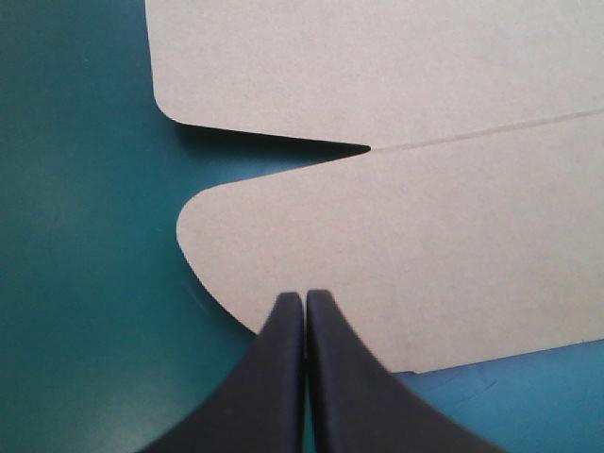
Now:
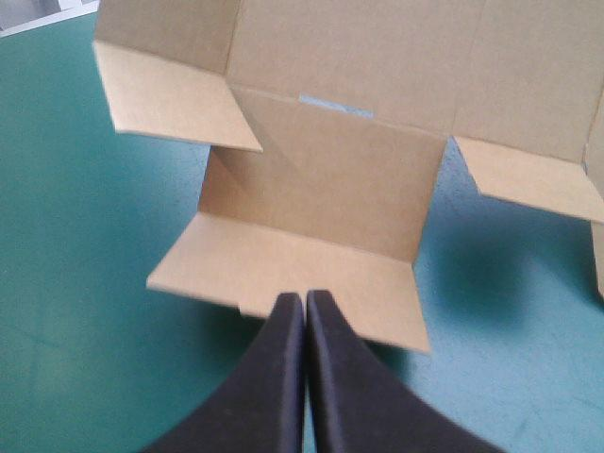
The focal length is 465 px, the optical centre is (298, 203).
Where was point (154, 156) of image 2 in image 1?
out of view
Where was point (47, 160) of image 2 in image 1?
out of view
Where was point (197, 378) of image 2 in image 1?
[150, 180]
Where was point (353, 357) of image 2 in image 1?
on the gripper
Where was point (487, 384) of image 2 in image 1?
[561, 180]
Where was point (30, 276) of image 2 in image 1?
out of view
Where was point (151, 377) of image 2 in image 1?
[86, 180]
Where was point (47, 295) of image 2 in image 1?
out of view
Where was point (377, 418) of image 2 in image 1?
on the gripper
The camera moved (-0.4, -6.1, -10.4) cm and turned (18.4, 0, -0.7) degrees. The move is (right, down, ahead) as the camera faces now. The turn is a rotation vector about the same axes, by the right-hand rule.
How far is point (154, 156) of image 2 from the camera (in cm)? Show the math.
In image 1: out of view, so can't triangulate
Depth by eye ~ 46.7 cm
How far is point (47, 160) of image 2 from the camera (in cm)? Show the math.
In image 1: out of view, so can't triangulate
Depth by eye ~ 47.3 cm
